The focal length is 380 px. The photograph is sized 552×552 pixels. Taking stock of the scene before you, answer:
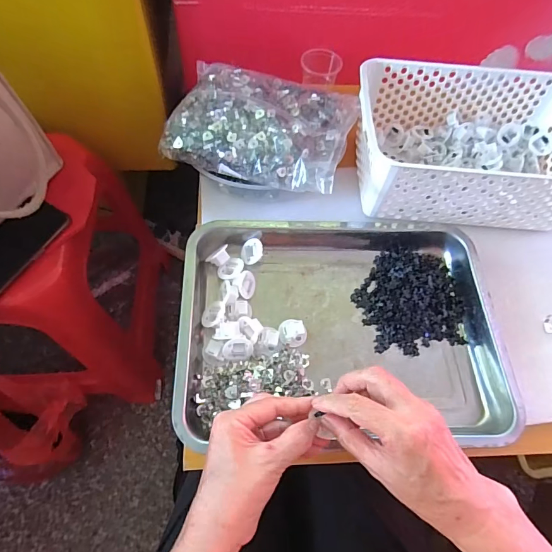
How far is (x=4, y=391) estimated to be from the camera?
0.817 metres

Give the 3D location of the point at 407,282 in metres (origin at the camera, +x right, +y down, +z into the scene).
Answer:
(0.165, 0.009, 0.483)

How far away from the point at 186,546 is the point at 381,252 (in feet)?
1.309

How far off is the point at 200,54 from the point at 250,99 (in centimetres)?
20.8

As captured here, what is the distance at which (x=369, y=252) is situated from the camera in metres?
0.528

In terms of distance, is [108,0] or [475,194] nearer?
[475,194]

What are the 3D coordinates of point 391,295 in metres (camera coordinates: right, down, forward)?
(0.146, 0.025, 0.482)

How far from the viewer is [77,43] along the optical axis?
75.5 cm

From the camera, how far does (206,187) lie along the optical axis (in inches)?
21.78

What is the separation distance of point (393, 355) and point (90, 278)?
911 millimetres

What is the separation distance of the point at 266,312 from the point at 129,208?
0.601 meters

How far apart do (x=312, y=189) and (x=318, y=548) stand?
41.2cm

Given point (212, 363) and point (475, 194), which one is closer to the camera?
point (212, 363)

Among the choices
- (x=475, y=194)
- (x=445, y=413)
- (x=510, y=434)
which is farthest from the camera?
(x=475, y=194)

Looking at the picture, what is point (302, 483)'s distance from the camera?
1.467 ft

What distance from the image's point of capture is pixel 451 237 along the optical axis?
50.5 cm

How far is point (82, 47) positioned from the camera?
76.0 cm

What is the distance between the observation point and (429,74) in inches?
22.34

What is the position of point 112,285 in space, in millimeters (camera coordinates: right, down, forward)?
(-486, 29, 1125)

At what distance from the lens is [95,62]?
2.562 ft

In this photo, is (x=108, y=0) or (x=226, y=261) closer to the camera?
(x=226, y=261)

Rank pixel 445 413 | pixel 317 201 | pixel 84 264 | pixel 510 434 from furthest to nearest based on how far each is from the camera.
pixel 84 264, pixel 317 201, pixel 445 413, pixel 510 434

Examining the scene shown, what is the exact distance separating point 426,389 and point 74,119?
858mm
